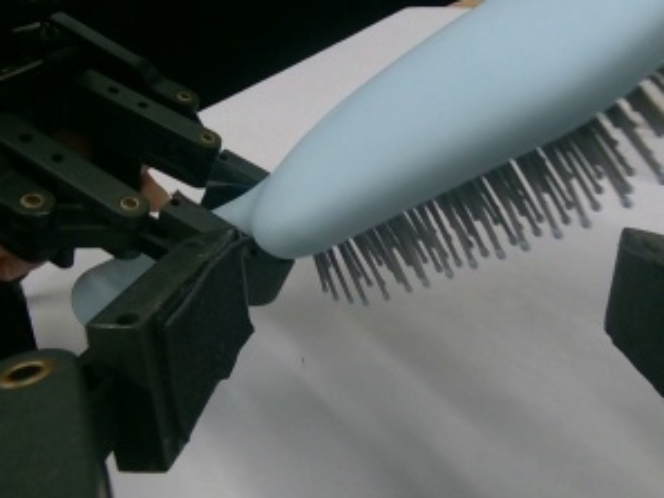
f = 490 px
Is the brush near (x=497, y=99) less than 20cm out from the lens?
[a] Yes
[b] No
Answer:
a
What's the as-the-crow-flies distance from the spot at pixel (x=352, y=470) to the brush near (x=497, y=99)?
[a] 13cm
[b] 7cm
Answer:
a
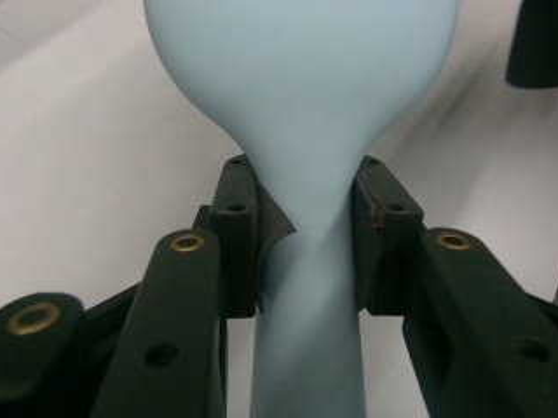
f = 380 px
Is the pale blue hairbrush near (x=304, y=112) less than 4cm out from the lens?
[a] No
[b] Yes
Answer:
a
What's the as-the-crow-flies distance from the pale blue hairbrush near (x=304, y=112) to the spot at pixel (x=121, y=169)?
[a] 38cm
[b] 11cm
[c] 6cm
[d] 21cm
Answer:
b
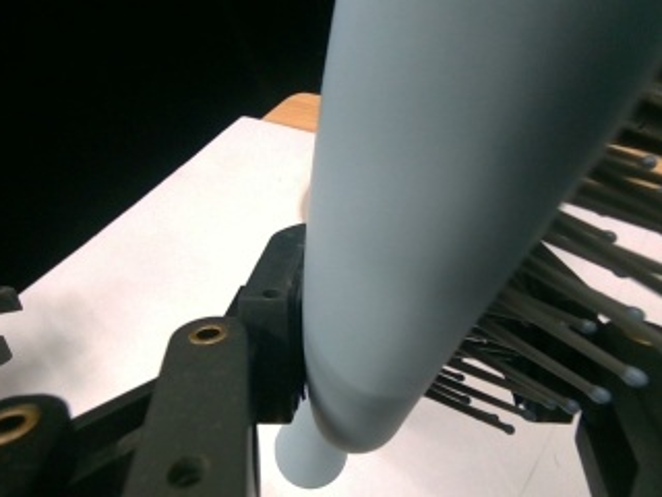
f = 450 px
Is the spot at pixel (x=154, y=195) less than 80cm out from the lens?
[a] No
[b] Yes
Answer:
b
What's the as-the-crow-flies distance from the spot at pixel (x=228, y=255) to the spot at pixel (x=46, y=361)?
[a] 19cm
[b] 30cm
Answer:
a
